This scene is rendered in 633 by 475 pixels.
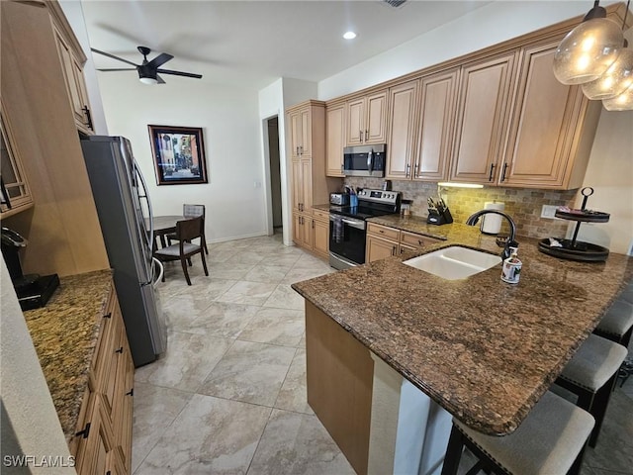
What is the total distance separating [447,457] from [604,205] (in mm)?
2100

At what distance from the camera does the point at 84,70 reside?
7.39 ft

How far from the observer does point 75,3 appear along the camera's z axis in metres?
2.07

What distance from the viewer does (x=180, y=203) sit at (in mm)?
4770

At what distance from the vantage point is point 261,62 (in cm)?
364

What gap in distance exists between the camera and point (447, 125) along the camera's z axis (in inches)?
99.1

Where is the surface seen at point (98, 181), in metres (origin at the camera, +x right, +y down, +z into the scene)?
(-1.34, -0.34, 1.66)

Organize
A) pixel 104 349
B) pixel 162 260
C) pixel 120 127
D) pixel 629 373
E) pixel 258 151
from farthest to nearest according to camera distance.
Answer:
pixel 258 151, pixel 120 127, pixel 162 260, pixel 629 373, pixel 104 349

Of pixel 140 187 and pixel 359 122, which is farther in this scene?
pixel 140 187

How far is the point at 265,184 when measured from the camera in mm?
5492

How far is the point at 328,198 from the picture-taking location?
4.34 metres

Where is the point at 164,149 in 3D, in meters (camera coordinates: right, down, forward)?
(-2.51, -1.45, 4.46)

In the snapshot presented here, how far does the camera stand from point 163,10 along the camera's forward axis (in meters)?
2.40

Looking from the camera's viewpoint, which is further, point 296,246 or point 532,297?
point 296,246

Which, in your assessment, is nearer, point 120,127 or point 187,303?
point 187,303

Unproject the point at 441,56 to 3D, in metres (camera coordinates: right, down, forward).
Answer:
(1.29, -1.87, 2.79)

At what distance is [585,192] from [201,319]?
136 inches

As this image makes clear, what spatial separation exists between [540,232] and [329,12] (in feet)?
8.79

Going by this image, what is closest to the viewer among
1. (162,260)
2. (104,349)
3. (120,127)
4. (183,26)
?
(104,349)

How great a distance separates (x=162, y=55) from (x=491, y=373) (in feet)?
12.2

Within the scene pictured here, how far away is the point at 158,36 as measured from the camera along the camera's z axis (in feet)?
9.43

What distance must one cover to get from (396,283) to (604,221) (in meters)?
1.37

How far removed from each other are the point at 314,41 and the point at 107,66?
288cm
